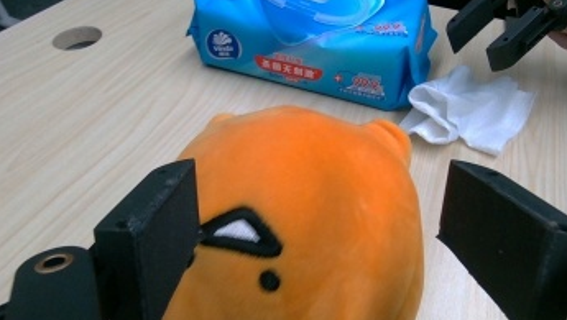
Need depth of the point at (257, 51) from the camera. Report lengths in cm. 30.1 centimeters.
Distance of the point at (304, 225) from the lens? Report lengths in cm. 11.2 centimeters.
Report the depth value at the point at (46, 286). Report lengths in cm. 5.5 centimeters.
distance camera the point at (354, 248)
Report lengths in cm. 11.4 centimeters.
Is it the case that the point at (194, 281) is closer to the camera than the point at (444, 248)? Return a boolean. True
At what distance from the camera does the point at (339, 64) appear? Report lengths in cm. 28.2 centimeters.
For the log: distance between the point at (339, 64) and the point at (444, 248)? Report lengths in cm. 15.5 centimeters.
